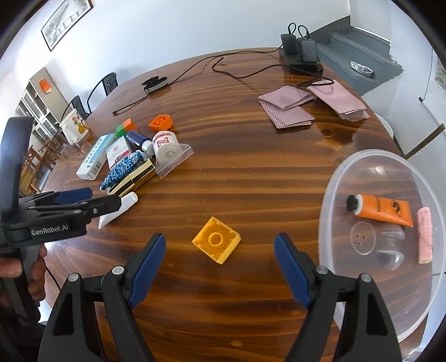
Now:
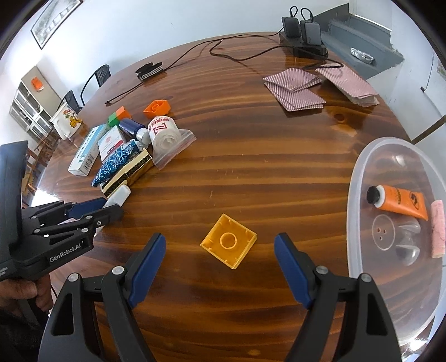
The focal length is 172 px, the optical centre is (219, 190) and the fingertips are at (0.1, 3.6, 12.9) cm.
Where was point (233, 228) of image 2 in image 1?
[220, 229]
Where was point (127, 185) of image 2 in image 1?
[134, 192]
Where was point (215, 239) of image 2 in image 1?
[204, 238]
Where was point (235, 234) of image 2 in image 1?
[221, 234]
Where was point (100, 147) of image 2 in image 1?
[108, 155]
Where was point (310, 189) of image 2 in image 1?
[291, 198]
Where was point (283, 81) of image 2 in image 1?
[276, 99]
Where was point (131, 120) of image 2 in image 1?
[137, 132]
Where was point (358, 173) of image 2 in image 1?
[334, 183]
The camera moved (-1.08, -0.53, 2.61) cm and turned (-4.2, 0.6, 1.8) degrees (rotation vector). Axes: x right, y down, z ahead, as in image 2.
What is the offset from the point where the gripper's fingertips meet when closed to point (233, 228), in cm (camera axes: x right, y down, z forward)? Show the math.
In image 1: (220, 229)
Lens distortion: small
Corrected for the turn = (220, 229) rotated by (4.2, -0.6, -1.8) degrees = (219, 216)
Disparity in x = 219 − 233 = -14 px
Pixels from centre = 219 − 219 = 0 px
Depth = (focal length × move right − pixels from centre × move ahead) ÷ disparity = (172 × (-1.08) − 0 × 2.61) ÷ (-14) = (-185.76 − 0) ÷ (-14) = -185.76 ÷ (-14) = 13.3 cm
Right of the camera = (x − centre x) × depth ÷ focal length = (233 − 219) × 13.3 ÷ 172 = 1.1 cm
Down from the camera = (y − centre y) × depth ÷ focal length = (228 − 190) × 13.3 ÷ 172 = 2.9 cm
From the fingertips = (right, down, depth) − fingertips = (1.1, 2.9, 13.3) − (0.1, 3.6, 12.9) = (1.0, -0.7, 0.4) cm
Between the fingers? maybe
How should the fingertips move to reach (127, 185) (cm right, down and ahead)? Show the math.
In image 1: (134, 192)
Lens distortion: too large to triangulate
Estimated depth ≈ 19.5 cm
Right of the camera ≈ -11.7 cm
Down from the camera ≈ -0.6 cm
From the fingertips = (right, down, depth) − fingertips = (-11.7, -0.6, 19.5) − (0.1, 3.6, 12.9) = (-11.8, -4.2, 6.6) cm
Between the fingers? no
